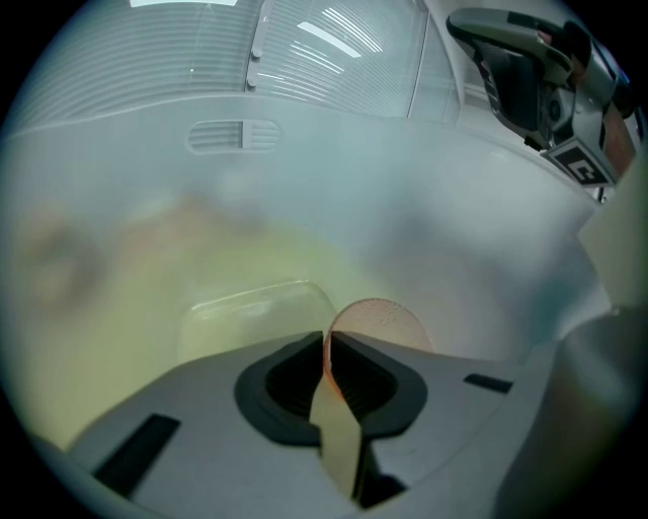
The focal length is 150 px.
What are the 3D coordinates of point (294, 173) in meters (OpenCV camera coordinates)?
(-0.120, -0.332, 0.540)

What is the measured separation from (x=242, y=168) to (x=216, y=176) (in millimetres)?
86

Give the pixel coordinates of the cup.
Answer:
(381,322)

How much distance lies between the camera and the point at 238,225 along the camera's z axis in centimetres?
45.6

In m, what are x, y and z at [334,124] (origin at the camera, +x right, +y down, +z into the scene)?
(0.040, -0.558, 0.507)

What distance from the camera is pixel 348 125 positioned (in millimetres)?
547

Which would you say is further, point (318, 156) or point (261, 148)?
point (318, 156)

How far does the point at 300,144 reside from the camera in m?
0.48

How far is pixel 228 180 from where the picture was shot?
398 millimetres

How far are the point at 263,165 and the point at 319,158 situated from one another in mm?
245

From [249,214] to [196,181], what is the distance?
193 millimetres

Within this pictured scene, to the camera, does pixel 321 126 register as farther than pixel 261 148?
Yes

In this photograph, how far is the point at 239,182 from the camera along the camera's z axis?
16.72 inches

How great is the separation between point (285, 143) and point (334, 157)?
0.833 ft

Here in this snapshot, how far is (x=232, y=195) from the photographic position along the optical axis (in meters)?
0.42

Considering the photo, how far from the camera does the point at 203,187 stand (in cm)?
35.4

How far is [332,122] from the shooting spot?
0.49 metres
